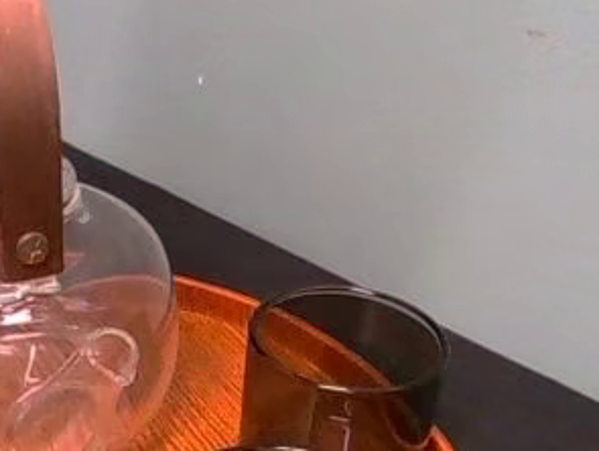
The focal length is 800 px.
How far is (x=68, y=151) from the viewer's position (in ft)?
1.988

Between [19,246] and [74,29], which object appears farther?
[74,29]

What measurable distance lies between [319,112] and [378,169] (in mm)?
48

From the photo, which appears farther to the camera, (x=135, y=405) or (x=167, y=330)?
(x=167, y=330)

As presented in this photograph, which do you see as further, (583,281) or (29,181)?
(583,281)

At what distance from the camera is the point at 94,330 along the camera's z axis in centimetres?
24.0

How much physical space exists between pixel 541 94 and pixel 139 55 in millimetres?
282

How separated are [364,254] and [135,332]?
8.28 inches

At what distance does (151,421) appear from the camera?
302mm

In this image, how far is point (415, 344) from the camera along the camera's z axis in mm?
274

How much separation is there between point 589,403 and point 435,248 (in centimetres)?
10.7

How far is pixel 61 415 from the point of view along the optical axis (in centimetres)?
23.0

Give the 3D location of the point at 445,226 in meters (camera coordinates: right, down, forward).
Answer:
(0.072, 0.001, 0.407)

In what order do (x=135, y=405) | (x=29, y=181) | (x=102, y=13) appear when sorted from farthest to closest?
(x=102, y=13)
(x=135, y=405)
(x=29, y=181)

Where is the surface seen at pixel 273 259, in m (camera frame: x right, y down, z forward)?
(-0.016, 0.020, 0.460)

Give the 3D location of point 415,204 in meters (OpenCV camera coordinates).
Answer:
(0.058, -0.010, 0.417)

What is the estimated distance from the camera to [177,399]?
319 mm

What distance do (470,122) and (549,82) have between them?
0.042 meters

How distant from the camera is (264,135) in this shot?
480 mm

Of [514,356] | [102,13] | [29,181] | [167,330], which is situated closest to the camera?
[29,181]

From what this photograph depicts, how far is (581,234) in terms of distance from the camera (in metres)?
0.361

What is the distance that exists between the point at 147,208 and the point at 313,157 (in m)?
0.119

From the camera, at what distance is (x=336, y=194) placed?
45.2 cm
